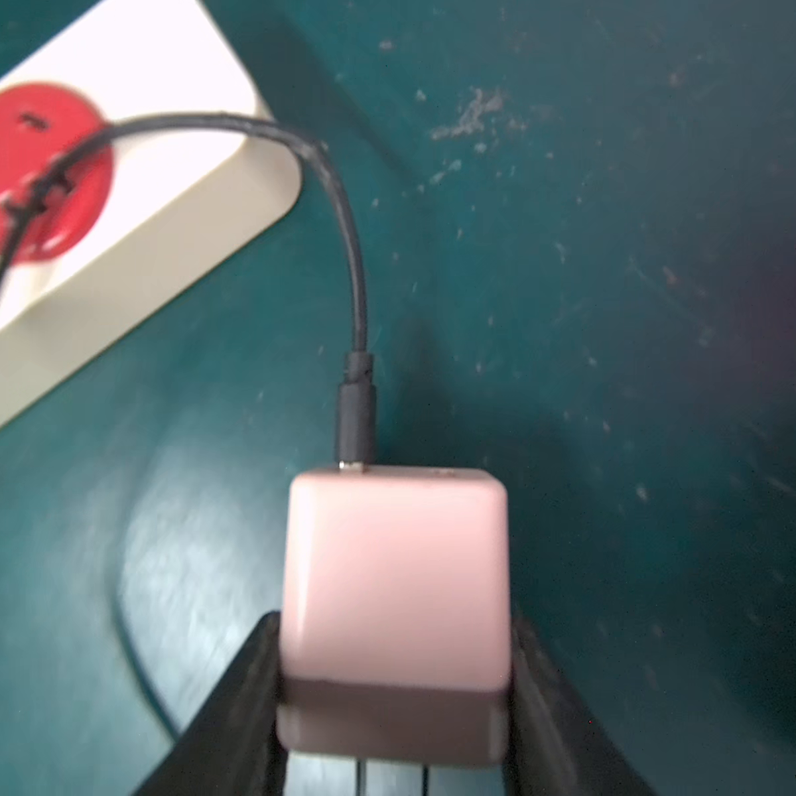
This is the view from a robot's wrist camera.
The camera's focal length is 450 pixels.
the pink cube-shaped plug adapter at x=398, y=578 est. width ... 0.040 m
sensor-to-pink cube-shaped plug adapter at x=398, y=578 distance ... 0.078 m
